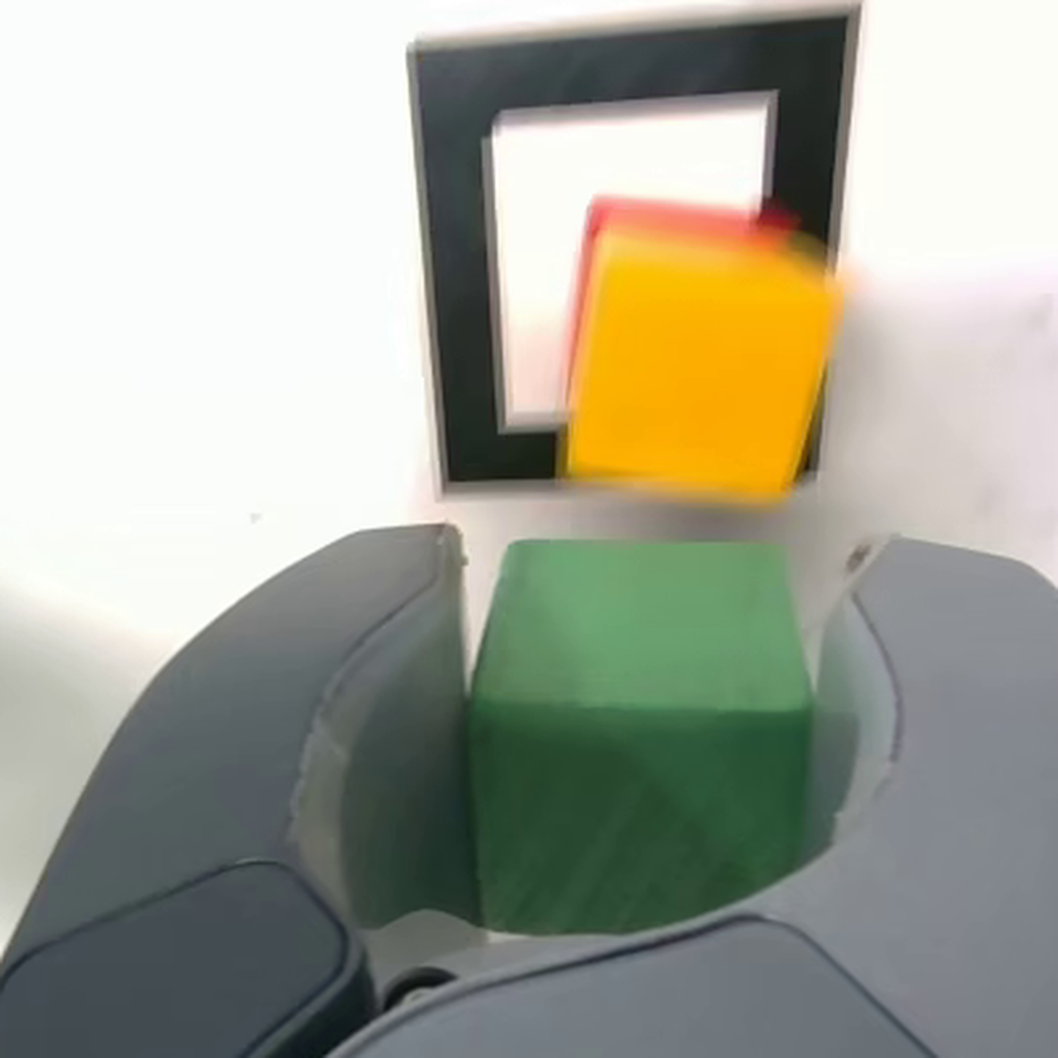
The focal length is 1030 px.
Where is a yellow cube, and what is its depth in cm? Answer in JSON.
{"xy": [708, 333], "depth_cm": 17.2}
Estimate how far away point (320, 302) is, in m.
0.255
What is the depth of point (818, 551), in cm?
27.4
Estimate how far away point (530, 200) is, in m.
0.239
